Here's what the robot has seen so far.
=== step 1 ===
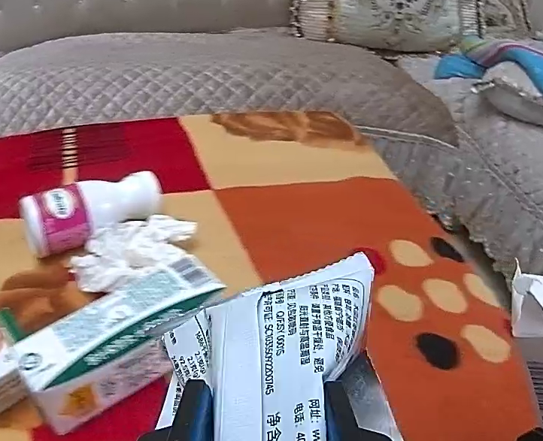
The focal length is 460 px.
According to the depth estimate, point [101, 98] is 99.2 cm from the camera.
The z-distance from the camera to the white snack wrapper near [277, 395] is 10.5 cm.
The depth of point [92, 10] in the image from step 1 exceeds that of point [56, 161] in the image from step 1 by 87.4 cm.
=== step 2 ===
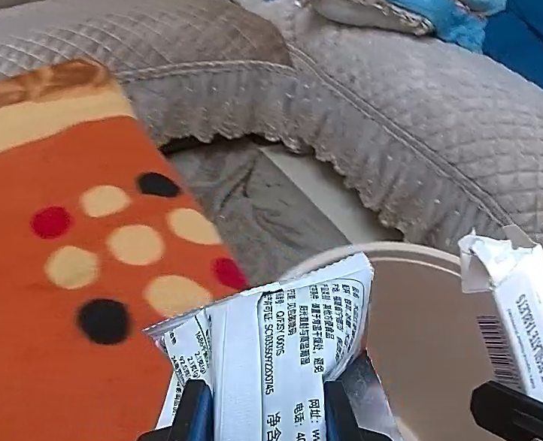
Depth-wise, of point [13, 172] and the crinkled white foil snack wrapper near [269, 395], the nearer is the crinkled white foil snack wrapper near [269, 395].
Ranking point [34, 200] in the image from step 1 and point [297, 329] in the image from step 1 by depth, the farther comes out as point [34, 200] in the image from step 1.
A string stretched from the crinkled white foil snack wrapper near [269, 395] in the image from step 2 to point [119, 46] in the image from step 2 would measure 100.5 cm.
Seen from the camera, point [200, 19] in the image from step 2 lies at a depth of 102.9 cm.
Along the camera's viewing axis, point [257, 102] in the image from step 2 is 117.9 cm out.
